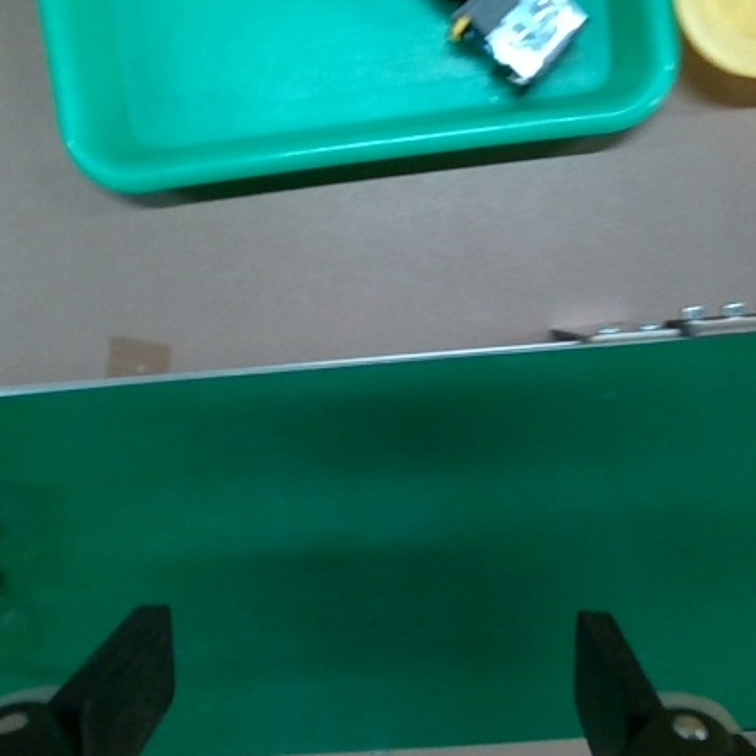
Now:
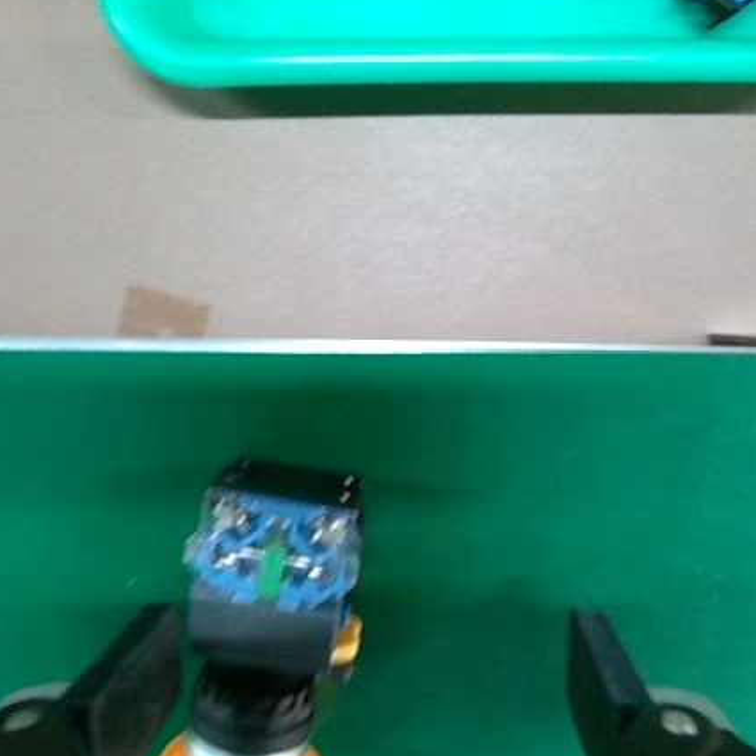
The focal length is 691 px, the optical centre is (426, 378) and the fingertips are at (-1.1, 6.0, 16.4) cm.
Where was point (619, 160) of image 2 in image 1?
[464, 204]
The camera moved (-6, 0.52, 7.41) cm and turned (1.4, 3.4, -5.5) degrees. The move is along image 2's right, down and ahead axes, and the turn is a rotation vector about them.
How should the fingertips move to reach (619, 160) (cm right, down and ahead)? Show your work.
Same point in image 1: (464, 204)
Lens distortion: small
Without the rotation = (464, 204) rotated by (-1.4, -3.4, 5.5) degrees = (438, 225)
Shift in x = 438 − 619 = -181 px
Pixels from centre = 438 − 426 = 12 px
Depth = (focal length × move right − pixels from centre × move ahead) ÷ shift = (691 × (-6) − 12 × 7.41) ÷ (-181) = (-4146 − 88.92) ÷ (-181) = -4234.92 ÷ (-181) = 23.4 cm
Right of the camera = (x − centre x) × depth ÷ focal length = (619 − 426) × 23.4 ÷ 691 = 6.5 cm
Down from the camera = (y − centre y) × depth ÷ focal length = (160 − 378) × 23.4 ÷ 691 = -7.4 cm
Offset = (right, down, depth) − fingertips = (6.5, -7.4, 23.4) − (-1.1, 6.0, 16.4) = (7.6, -13.4, 7.0) cm
Would closing now pinch that exact spot? no
